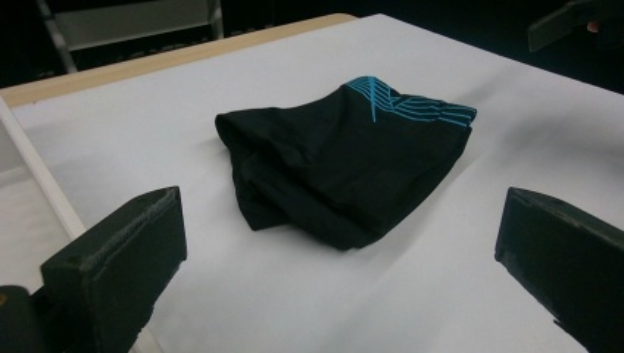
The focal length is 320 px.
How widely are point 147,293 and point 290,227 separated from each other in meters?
0.16

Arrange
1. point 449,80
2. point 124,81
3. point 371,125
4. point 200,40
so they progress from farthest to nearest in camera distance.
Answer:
1. point 200,40
2. point 449,80
3. point 124,81
4. point 371,125

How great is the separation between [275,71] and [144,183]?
0.778ft

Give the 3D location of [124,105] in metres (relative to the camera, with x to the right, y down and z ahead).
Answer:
(-0.197, -0.075, 0.335)

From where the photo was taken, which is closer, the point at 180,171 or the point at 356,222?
the point at 356,222

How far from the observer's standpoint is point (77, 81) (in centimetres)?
40.0

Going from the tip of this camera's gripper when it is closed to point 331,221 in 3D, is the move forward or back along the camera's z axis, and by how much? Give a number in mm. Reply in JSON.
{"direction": "forward", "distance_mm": 98}

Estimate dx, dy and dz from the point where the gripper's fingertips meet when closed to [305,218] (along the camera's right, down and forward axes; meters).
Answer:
(-0.014, 0.021, 0.095)

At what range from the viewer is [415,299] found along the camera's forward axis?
0.650 ft

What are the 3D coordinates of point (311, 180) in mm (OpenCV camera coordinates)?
(0, 3, 224)

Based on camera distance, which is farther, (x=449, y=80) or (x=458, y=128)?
(x=449, y=80)

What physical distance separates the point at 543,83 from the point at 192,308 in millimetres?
538

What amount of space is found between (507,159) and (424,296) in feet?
0.63

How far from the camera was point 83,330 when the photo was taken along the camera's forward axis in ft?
0.18

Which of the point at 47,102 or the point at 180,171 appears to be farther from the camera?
the point at 47,102

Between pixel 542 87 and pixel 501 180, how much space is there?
10.07 inches

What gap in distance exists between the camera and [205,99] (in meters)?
0.36

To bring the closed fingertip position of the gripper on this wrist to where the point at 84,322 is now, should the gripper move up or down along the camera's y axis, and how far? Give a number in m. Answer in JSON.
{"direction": "down", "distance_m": 0.019}

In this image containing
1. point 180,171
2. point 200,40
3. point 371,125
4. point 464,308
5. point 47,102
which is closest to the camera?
point 464,308

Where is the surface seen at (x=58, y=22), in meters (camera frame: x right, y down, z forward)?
(-1.021, -0.620, 1.278)

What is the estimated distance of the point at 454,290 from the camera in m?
0.20

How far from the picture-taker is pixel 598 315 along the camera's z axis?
0.06 m

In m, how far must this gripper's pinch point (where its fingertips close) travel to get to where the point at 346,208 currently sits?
0.10

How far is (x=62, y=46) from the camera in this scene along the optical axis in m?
1.29

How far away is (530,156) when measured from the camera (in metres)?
0.32

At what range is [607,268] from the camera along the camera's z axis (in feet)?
0.18

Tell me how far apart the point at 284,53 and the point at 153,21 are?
4.611ft
